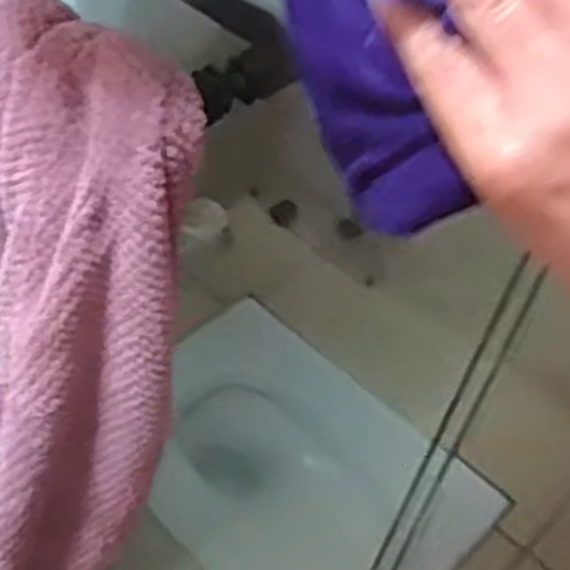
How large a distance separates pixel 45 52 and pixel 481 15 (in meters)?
0.24

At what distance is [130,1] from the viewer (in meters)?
0.55

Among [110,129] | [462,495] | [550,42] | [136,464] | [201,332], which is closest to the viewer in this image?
[550,42]

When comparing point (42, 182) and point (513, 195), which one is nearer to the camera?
point (513, 195)

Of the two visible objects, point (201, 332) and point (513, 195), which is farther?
point (201, 332)

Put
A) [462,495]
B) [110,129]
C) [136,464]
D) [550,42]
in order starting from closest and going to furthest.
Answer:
1. [550,42]
2. [110,129]
3. [136,464]
4. [462,495]

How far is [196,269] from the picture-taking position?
1818mm

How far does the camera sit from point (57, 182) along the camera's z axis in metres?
0.47

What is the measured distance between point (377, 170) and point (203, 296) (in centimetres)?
149.6

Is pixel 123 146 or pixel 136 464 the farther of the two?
pixel 136 464

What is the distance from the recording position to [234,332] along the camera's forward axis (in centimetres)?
174.6

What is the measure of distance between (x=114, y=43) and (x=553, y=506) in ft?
4.17

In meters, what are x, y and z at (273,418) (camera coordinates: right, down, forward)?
(-0.024, 0.227, 1.704)

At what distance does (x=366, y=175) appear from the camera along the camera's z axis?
0.35 m

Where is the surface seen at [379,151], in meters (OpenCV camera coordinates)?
(0.033, -0.048, 0.347)

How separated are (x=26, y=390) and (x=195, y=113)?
18.9 centimetres

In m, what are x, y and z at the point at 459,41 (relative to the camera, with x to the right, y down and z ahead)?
(0.056, -0.079, 0.316)

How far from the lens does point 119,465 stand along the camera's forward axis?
1.932 feet

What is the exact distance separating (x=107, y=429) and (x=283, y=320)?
124.2cm

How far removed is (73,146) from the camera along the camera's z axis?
0.47m

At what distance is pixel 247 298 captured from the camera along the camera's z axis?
5.792ft

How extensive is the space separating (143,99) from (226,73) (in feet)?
0.20

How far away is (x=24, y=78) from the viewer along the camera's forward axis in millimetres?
463
